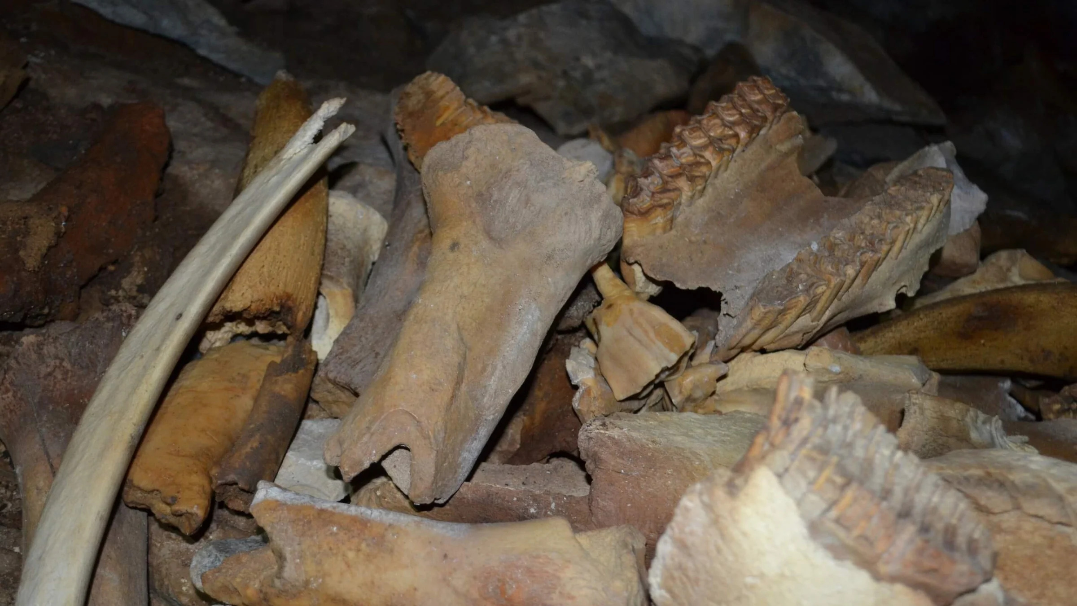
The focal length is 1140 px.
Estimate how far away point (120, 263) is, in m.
0.790
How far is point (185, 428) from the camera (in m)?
0.662
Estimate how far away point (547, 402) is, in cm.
72.6
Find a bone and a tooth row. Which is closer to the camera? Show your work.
Bone: at (477, 302), depth ≈ 63.5 cm
Tooth row: at (870, 494), depth ≈ 46.4 cm
Depths: 46.4 < 63.5
Closer to the camera: tooth row
